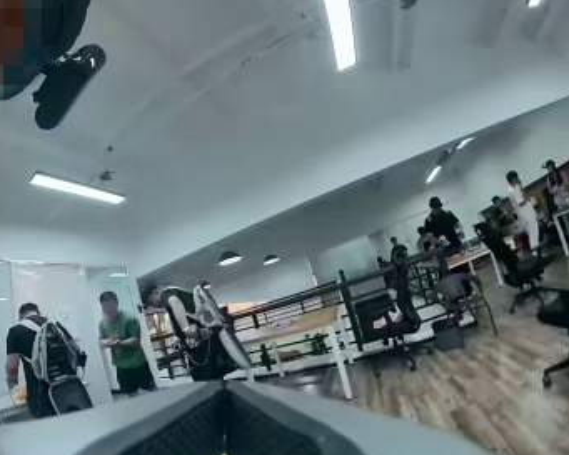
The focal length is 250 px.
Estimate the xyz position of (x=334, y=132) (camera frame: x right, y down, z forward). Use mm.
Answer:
(684, -1255, 3359)

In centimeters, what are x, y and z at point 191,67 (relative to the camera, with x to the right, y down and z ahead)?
(-96.3, -184.5, 251.0)

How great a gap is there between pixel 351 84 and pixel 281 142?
1.283 meters

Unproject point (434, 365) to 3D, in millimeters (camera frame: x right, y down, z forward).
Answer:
(1384, 1162, 1971)

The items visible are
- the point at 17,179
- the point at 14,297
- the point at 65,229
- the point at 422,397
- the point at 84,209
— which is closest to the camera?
the point at 422,397

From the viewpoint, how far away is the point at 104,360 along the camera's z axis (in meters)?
2.648

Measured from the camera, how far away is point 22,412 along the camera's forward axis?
3.182ft

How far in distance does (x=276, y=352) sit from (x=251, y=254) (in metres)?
3.007

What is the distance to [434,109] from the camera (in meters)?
3.059

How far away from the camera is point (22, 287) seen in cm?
193.9

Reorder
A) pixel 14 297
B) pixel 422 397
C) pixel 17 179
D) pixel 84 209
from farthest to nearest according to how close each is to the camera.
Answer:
pixel 84 209, pixel 17 179, pixel 14 297, pixel 422 397

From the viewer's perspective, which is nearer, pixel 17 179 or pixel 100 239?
pixel 17 179

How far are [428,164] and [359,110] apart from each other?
2761 millimetres

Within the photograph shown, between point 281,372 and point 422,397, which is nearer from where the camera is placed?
point 422,397

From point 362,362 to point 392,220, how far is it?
3.293 meters

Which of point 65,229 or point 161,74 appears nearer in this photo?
point 161,74

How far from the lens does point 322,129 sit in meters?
3.402

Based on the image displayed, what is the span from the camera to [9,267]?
185.7 centimetres

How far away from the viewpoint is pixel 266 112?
365.7 cm

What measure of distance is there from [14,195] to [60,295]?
5.169 ft

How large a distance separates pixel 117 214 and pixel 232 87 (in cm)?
294.6

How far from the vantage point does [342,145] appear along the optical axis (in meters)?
3.302

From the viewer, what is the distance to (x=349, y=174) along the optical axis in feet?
10.548
